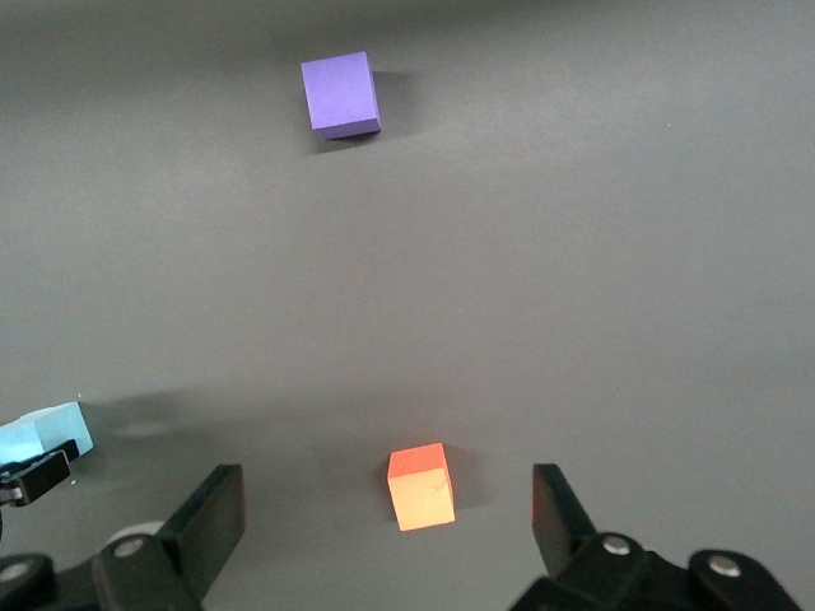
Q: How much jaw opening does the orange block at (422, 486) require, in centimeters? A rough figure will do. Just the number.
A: 7
